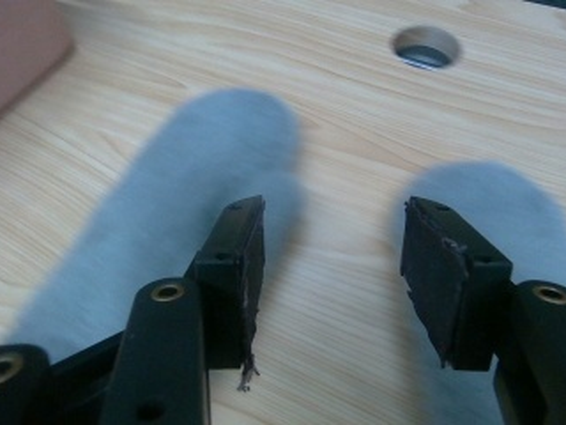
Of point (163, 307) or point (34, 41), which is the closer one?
point (163, 307)

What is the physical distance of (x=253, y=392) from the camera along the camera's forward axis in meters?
0.17

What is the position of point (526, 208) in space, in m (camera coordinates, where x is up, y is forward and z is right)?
(0.002, 0.185, 0.120)

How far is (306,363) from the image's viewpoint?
0.17m

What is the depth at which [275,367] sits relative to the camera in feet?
0.56

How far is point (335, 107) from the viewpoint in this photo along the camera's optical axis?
0.25 metres

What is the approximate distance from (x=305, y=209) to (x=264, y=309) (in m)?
0.06

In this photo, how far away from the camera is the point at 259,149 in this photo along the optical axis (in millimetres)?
216

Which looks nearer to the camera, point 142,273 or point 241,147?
point 142,273

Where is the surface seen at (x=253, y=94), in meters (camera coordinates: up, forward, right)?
(0.076, 0.250, -0.019)

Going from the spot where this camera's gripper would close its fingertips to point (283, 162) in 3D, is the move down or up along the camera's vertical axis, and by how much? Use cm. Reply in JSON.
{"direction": "up", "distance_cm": 3.5}

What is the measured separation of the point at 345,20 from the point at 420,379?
25.8cm

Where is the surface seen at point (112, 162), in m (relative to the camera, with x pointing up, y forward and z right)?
(0.030, 0.235, -0.103)

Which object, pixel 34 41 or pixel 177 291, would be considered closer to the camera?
pixel 177 291

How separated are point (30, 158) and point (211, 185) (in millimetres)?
127

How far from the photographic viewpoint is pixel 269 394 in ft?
0.54

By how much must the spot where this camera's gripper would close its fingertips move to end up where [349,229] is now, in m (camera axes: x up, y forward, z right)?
(-0.002, 0.090, 0.022)

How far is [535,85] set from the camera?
0.819 ft

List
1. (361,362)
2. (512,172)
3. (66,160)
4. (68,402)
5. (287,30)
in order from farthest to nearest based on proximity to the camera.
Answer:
(287,30)
(66,160)
(512,172)
(361,362)
(68,402)

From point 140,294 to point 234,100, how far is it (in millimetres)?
183

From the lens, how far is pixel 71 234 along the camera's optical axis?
0.690 feet

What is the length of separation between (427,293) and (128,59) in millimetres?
278

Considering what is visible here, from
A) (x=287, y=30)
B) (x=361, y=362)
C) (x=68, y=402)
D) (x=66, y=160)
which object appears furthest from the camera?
(x=287, y=30)

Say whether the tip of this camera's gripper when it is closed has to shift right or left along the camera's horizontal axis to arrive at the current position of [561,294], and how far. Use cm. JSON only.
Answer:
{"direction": "right", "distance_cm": 3.6}

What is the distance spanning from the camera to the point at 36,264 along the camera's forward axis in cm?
20.2

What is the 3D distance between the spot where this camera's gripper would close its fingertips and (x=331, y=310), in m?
0.08

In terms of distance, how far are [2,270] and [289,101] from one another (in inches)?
7.37
